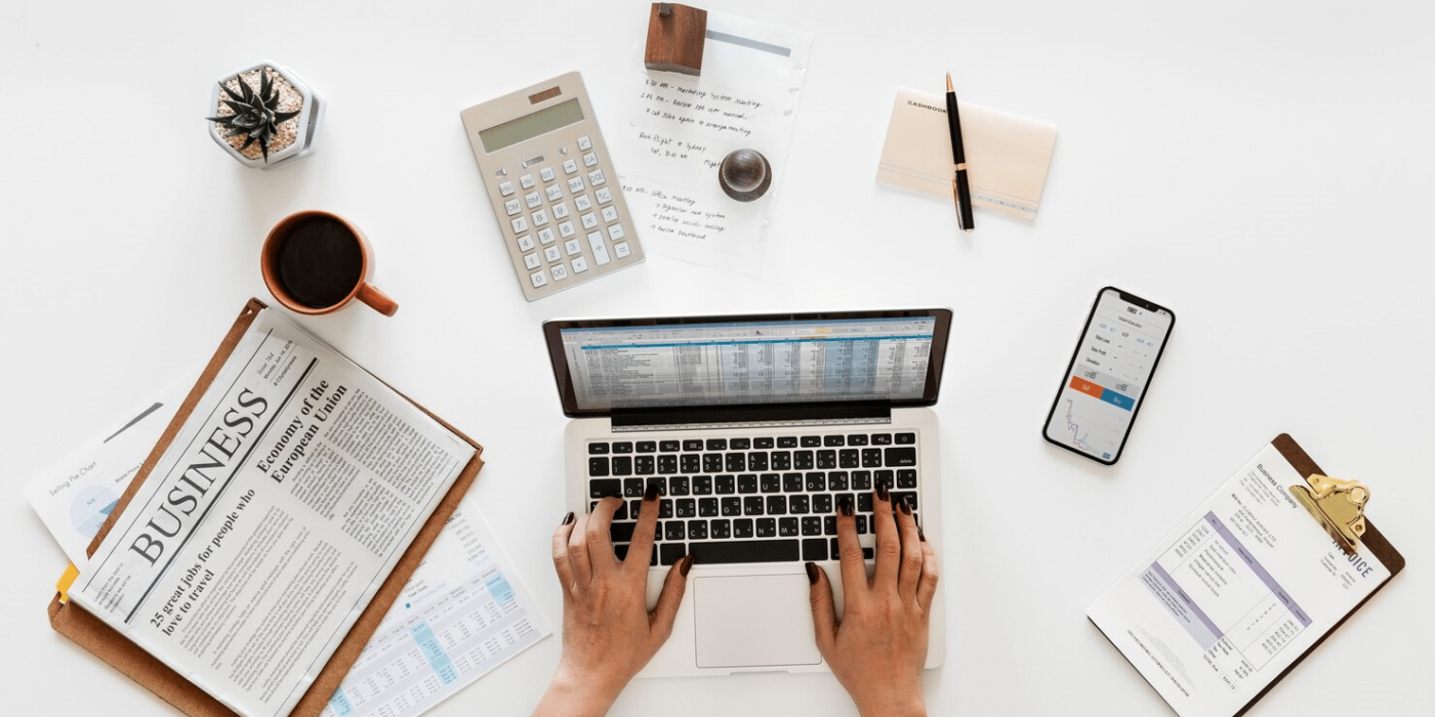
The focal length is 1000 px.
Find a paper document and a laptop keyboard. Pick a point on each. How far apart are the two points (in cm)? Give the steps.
Paper document: pixel (705, 138), depth ≈ 80.4 cm
Laptop keyboard: pixel (750, 492), depth ≈ 78.6 cm
Difference in the image plane ≈ 28.6 cm
Depth difference = 80.4 − 78.6 = 1.8 cm
Distance = √(difference in the image plane² + depth difference²) = √(28.6² + 1.8²) = 28.7 cm
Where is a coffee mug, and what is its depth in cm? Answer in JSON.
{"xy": [320, 264], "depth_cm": 77.9}
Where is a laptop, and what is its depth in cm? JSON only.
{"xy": [750, 458], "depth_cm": 78.5}
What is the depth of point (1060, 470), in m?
0.81
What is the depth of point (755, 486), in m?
0.79
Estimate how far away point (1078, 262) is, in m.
0.81
